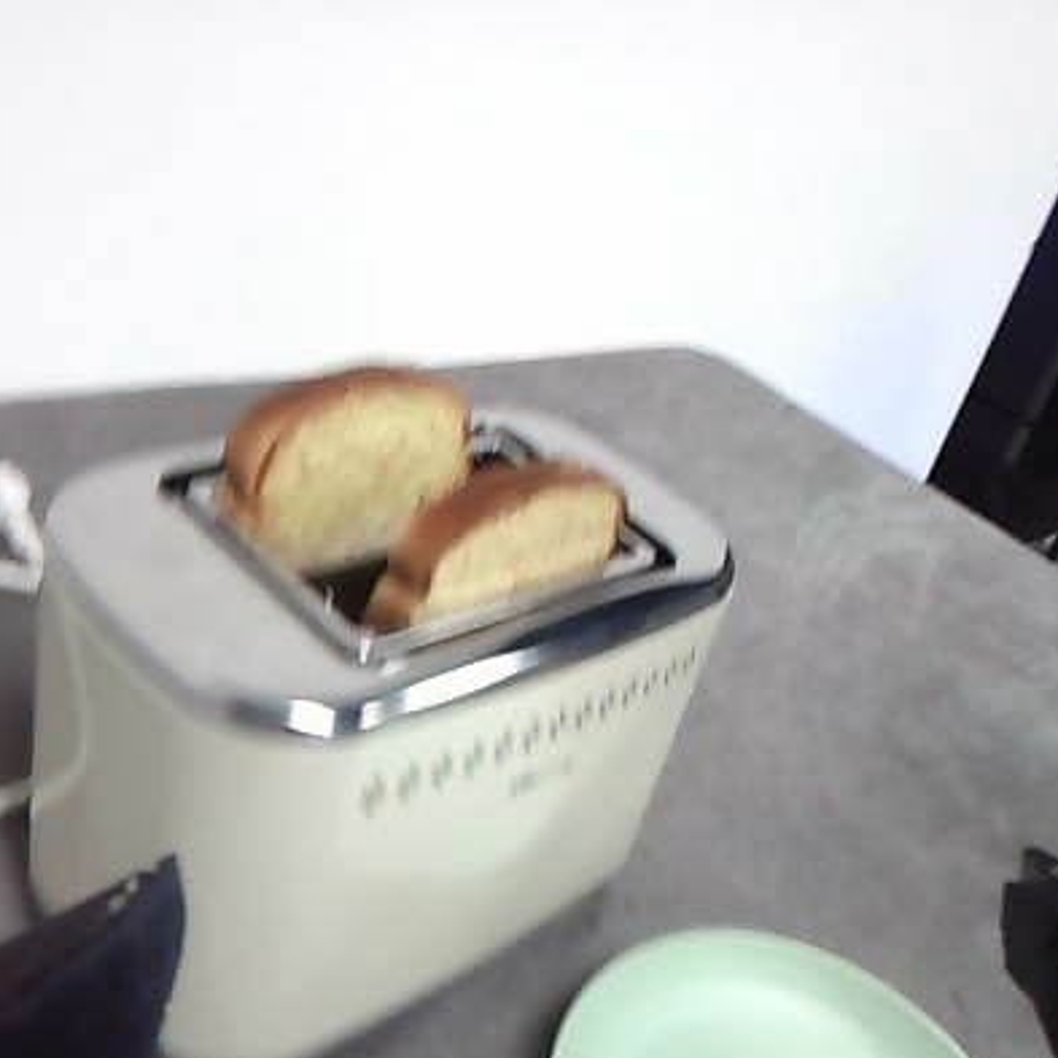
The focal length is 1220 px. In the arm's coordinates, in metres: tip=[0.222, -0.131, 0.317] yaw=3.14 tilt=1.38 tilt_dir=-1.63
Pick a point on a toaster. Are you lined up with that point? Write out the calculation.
Toaster: pixel (370, 782)
Where the gripper would land if it went straight down: below the picture
Error right in the picture ≈ -0.033 m
Error up in the picture ≈ 0.200 m
Picture right, in the arm's axes = (cos(yaw), sin(yaw)) = (cos(3.14), sin(3.14)) = (-1.000, 0.002)
Picture up, in the arm's axes = (-sin(yaw), cos(yaw)) = (-0.002, -1.000)
Move = error right · picture right + error up · picture up = -0.033 · (-1.000, 0.002) + 0.200 · (-0.002, -1.000) = (0.033, -0.200) m
Target = tip + move = (0.222, -0.131) + (0.033, -0.200) = (0.255, -0.331) m
Length of the move = √(0.033² + (-0.200)²) = 0.203 m
Lined up (within 0.02 m)? 0.203 ≥ 0.02, so no
